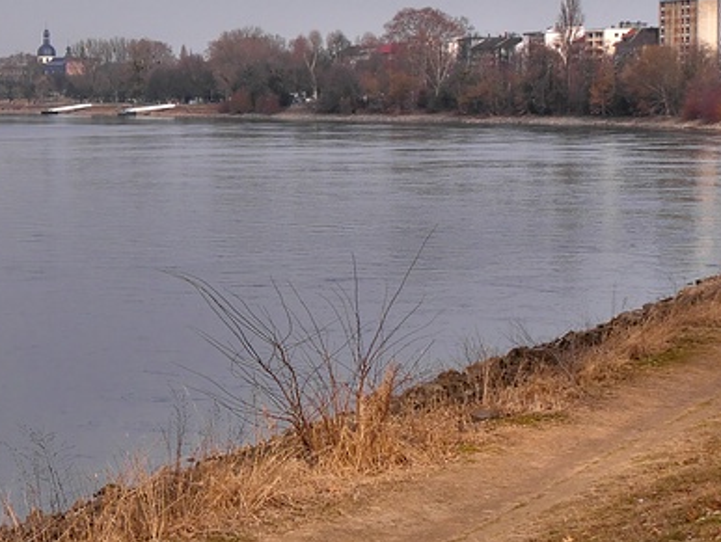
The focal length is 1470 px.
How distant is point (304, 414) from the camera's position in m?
13.3

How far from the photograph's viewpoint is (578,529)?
9677 mm

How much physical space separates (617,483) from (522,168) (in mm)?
48465

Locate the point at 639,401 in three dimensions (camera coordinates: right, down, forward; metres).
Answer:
(2.64, 1.24, 14.49)

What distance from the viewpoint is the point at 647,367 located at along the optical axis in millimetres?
15953

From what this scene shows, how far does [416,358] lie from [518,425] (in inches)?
221

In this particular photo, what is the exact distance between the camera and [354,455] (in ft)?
39.6

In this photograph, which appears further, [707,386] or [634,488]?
[707,386]

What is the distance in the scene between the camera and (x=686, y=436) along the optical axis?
12587mm

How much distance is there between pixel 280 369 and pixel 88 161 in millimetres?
48610

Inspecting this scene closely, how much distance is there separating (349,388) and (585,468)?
2.95 m

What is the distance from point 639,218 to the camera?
39336 millimetres

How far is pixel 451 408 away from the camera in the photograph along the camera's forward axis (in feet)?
46.1

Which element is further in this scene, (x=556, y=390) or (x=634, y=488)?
(x=556, y=390)

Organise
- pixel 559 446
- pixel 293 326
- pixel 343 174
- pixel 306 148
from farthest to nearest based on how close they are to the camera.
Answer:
pixel 306 148 → pixel 343 174 → pixel 293 326 → pixel 559 446

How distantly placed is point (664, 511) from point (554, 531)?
0.70m

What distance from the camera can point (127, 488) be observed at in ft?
36.6

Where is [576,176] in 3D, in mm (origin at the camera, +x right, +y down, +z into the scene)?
(7773, -3473, 54679)

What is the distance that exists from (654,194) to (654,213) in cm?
663

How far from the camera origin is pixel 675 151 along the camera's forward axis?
74924mm

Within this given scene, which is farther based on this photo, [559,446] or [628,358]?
[628,358]

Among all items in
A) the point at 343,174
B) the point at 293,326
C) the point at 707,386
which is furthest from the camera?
the point at 343,174

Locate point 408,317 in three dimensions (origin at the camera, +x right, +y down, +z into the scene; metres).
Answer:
(0.69, 0.68, 21.82)
